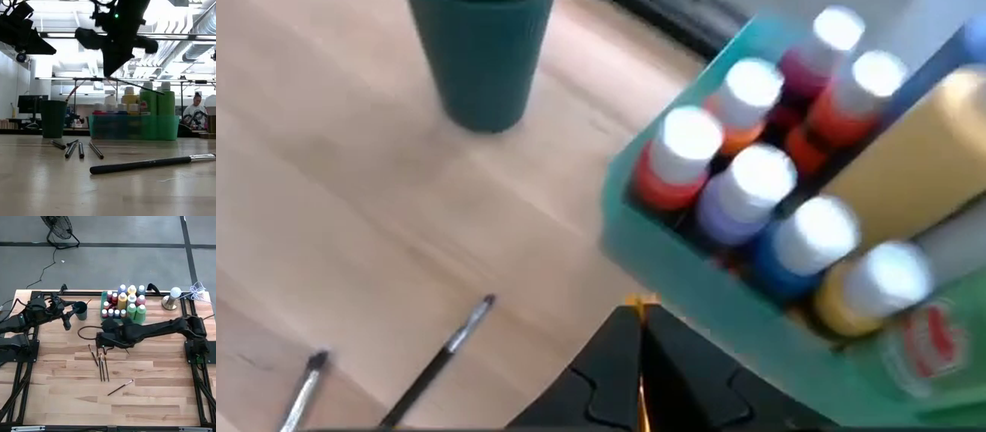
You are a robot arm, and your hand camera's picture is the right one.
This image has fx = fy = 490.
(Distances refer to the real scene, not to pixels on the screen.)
Between the spot at <394, 64> and the spot at <604, 296>, the distance is 209 mm.
In camera coordinates, the spot at <429, 256> has a depth of 269 mm.
Looking at the spot at <370, 287> and the spot at <394, 64>, the one further back is the spot at <394, 64>.
The spot at <659, 13> sits 384 mm from the camera.
The spot at <604, 296> is at a depth of 277 mm.
The distance from the spot at <659, 13> to the spot at <596, 4> is 52 mm.
The estimated distance from the spot at <370, 287> to the spot at <220, 74> is 172 mm.
Between the spot at <596, 4> and the spot at <220, 74>, the more distant from the lens is the spot at <596, 4>.
